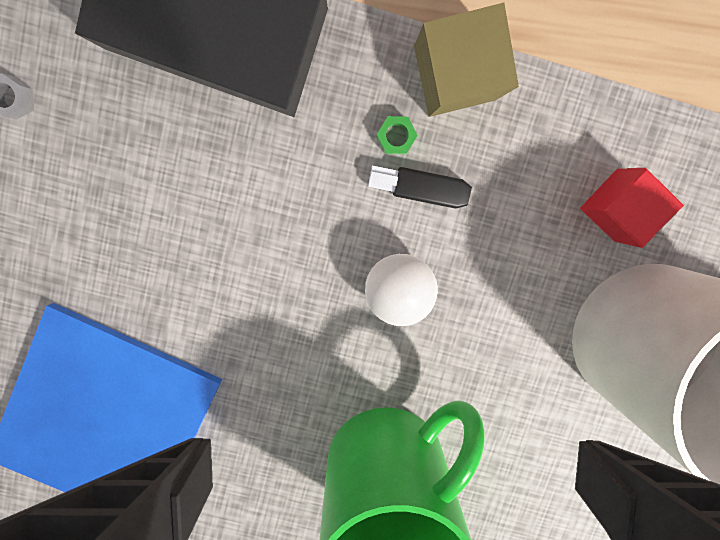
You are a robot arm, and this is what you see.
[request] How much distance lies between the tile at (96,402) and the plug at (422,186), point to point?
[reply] roughly 0.232m
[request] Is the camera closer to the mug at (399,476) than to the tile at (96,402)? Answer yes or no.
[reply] yes
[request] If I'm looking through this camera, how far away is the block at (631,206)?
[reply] roughly 0.246m
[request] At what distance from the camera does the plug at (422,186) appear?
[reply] roughly 0.261m
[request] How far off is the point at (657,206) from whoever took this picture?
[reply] roughly 0.246m
